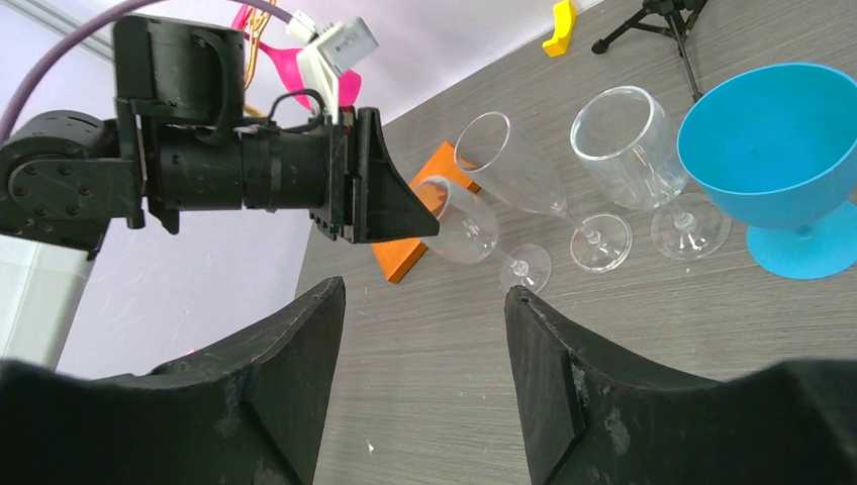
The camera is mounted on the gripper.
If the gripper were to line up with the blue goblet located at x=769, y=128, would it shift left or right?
Right.
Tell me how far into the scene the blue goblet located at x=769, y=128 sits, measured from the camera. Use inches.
Approximately 11.3 inches.
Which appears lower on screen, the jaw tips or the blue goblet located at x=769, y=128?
The jaw tips.
